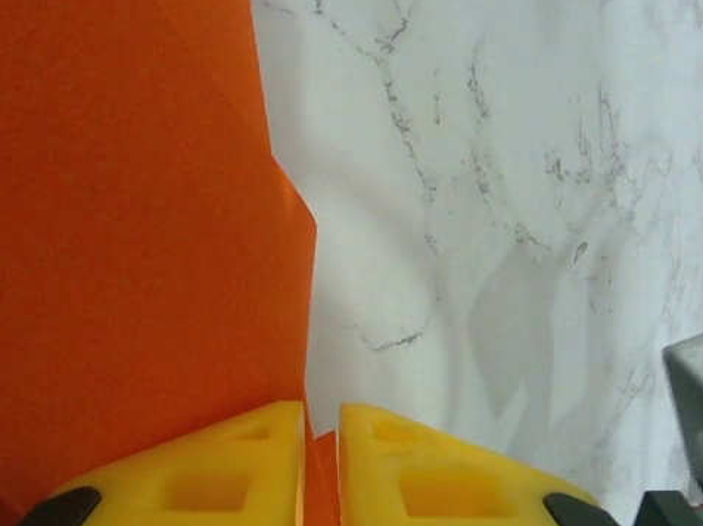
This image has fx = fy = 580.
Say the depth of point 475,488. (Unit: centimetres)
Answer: 6.9
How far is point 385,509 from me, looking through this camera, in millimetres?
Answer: 61
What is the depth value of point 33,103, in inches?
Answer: 2.2
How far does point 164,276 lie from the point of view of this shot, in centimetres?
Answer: 7.1
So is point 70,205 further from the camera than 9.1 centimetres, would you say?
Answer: no
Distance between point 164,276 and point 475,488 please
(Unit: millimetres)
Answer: 45
